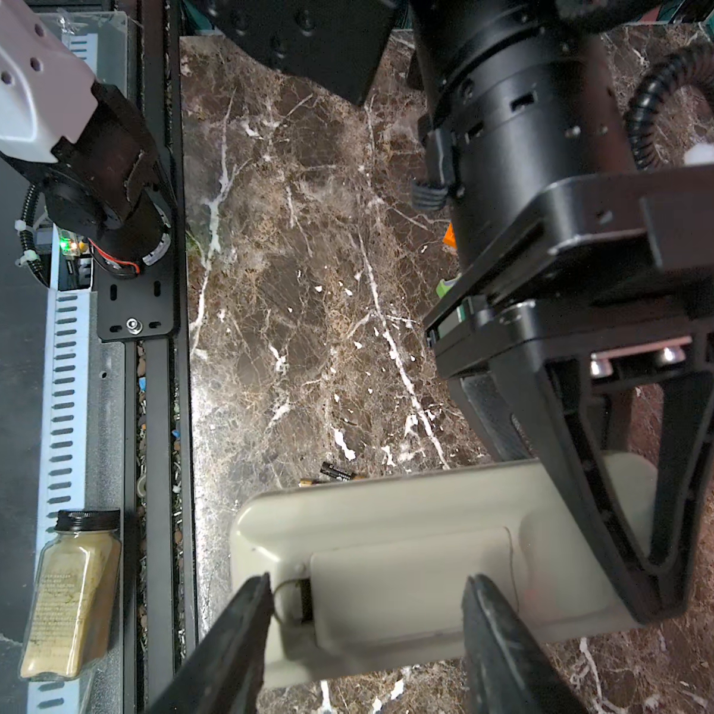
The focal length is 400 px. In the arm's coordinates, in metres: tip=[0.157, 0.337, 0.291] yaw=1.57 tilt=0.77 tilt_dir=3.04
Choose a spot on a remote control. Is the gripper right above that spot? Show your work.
Remote control: at (415, 537)
Going straight down, the gripper lands at: (356, 590)
Error right in the image ≈ 0.016 m
Error up in the image ≈ 0.012 m
Image right, in the arm's axes = (cos(yaw), sin(yaw)) = (cos(1.57), sin(1.57)) = (0.001, 1.000)
Image up, in the arm's axes = (-sin(yaw), cos(yaw)) = (-1.000, 0.001)
Move = error right · image right + error up · image up = 0.016 · (0.001, 1.000) + 0.012 · (-1.000, 0.001) = (-0.012, 0.016) m
New position = tip + move = (0.157, 0.337) + (-0.012, 0.016) = (0.145, 0.353) m
Distance to move = √((-0.012)² + 0.016²) = 0.02000 m
Lined up (within 0.02 m)? 0.02000 ≥ 0.02, so no
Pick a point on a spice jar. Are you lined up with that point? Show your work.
Spice jar: at (73, 594)
Going straight down, the gripper lands at: (356, 590)
Error right in the image ≈ -0.187 m
Error up in the image ≈ -0.038 m
Image right, in the arm's axes = (cos(yaw), sin(yaw)) = (cos(1.57), sin(1.57)) = (0.001, 1.000)
Image up, in the arm's axes = (-sin(yaw), cos(yaw)) = (-1.000, 0.001)
Move = error right · image right + error up · image up = -0.187 · (0.001, 1.000) + (-0.038) · (-1.000, 0.001) = (0.038, -0.187) m
New position = tip + move = (0.157, 0.337) + (0.038, -0.187) = (0.195, 0.150) m
Distance to move = √(0.038² + (-0.187)²) = 0.191 m
Lined up (within 0.02 m)? 0.191 ≥ 0.02, so no
